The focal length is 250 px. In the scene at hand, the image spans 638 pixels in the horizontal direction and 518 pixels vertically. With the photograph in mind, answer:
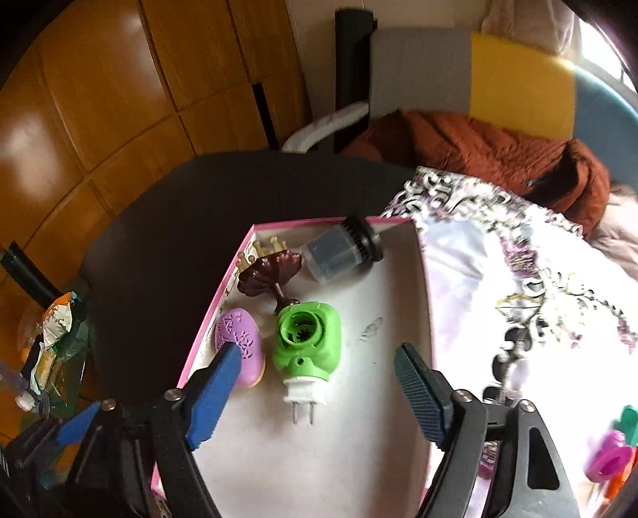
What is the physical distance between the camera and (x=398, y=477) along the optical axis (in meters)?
0.12

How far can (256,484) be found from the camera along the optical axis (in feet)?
0.42

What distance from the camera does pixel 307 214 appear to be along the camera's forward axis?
31.7 cm

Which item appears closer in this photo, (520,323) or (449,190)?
(520,323)

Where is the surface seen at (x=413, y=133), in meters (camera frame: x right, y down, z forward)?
(0.249, -0.377, 0.519)

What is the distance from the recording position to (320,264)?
0.688ft

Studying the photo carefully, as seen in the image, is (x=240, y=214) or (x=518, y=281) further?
(x=240, y=214)

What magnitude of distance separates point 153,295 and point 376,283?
28.3 centimetres

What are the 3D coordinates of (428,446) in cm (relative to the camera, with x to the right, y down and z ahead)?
(6.6, 10.1, 11.0)

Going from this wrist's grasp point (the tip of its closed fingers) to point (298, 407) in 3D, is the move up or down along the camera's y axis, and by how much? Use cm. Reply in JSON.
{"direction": "down", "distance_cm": 6.0}

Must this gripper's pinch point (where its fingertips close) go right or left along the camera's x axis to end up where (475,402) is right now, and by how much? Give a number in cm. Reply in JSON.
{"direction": "right", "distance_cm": 5.2}

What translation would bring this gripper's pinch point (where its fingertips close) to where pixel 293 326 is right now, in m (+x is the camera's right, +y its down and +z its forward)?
(-0.019, -0.002, 0.046)

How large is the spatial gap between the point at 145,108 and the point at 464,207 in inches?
36.52

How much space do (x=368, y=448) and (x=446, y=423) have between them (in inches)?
4.16

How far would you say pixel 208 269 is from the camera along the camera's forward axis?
0.942 ft

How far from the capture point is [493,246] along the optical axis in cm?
23.0

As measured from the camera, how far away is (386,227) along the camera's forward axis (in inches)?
9.53

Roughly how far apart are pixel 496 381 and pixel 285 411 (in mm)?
174

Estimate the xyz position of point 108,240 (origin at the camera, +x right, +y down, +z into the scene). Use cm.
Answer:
(-51.3, -9.4, 43.4)

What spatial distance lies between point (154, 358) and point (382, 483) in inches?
9.83

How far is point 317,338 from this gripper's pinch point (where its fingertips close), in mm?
34

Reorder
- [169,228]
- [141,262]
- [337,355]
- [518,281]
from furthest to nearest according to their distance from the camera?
[169,228] → [141,262] → [518,281] → [337,355]

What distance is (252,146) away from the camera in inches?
38.57

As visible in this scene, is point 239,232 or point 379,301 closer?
point 379,301

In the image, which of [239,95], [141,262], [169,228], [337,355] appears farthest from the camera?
[239,95]

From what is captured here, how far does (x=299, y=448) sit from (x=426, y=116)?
2.521 feet

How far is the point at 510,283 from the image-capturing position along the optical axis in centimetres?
20.0
